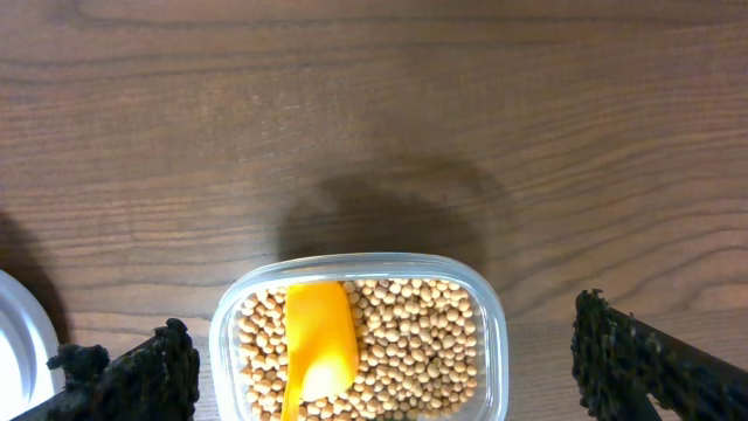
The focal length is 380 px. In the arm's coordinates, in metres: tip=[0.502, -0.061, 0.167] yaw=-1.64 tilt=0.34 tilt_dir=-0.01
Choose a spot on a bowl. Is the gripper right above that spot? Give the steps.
Bowl: pixel (354, 267)
Spot straight below the gripper: (376, 256)
Gap right in the picture ≈ -0.012 m
Gap up in the picture ≈ -0.005 m
Picture right, in the arm's axes = (cos(yaw), sin(yaw)) = (cos(-1.64), sin(-1.64)) = (-0.069, -0.998)
Picture up, in the arm's axes = (-sin(yaw), cos(yaw)) = (0.998, -0.069)
Move = gap right × picture right + gap up × picture up = -0.012 × (-0.069, -0.998) + (-0.005) × (0.998, -0.069) = (-0.004, 0.012) m
New position = tip + move = (0.502, -0.061) + (-0.004, 0.012) = (0.498, -0.049) m
Length of the move = √((-0.004)² + 0.012²) = 0.013 m
Lined up (within 0.02 m)? 0.013 < 0.02, so yes
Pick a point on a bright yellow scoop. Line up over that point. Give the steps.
Bright yellow scoop: pixel (320, 335)
Spot straight below the gripper: (376, 256)
Gap right in the picture ≈ -0.028 m
Gap up in the picture ≈ -0.038 m
Picture right, in the arm's axes = (cos(yaw), sin(yaw)) = (cos(-1.64), sin(-1.64)) = (-0.069, -0.998)
Picture up, in the arm's axes = (-sin(yaw), cos(yaw)) = (0.998, -0.069)
Move = gap right × picture right + gap up × picture up = -0.028 × (-0.069, -0.998) + (-0.038) × (0.998, -0.069) = (-0.036, 0.031) m
New position = tip + move = (0.502, -0.061) + (-0.036, 0.031) = (0.466, -0.030) m
Length of the move = √((-0.036)² + 0.031²) = 0.048 m
Lined up before the move (within 0.02 m)? 0.048 ≥ 0.02, so no
